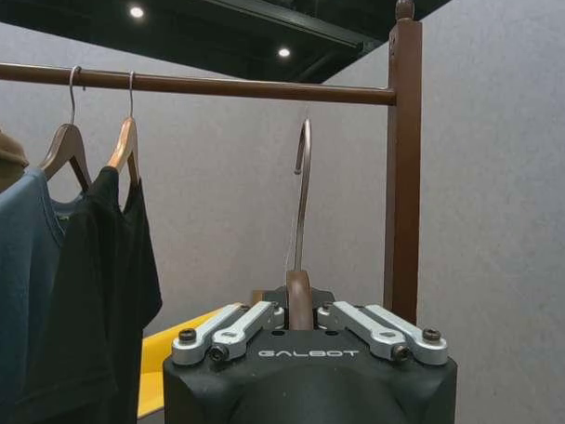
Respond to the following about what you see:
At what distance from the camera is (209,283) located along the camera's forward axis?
1.24 m

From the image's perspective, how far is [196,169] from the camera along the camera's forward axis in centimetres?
122.1

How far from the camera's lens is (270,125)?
1.26m

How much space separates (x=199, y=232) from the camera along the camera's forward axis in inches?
48.44

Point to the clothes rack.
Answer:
(209, 85)

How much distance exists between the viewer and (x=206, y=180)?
48.50 inches
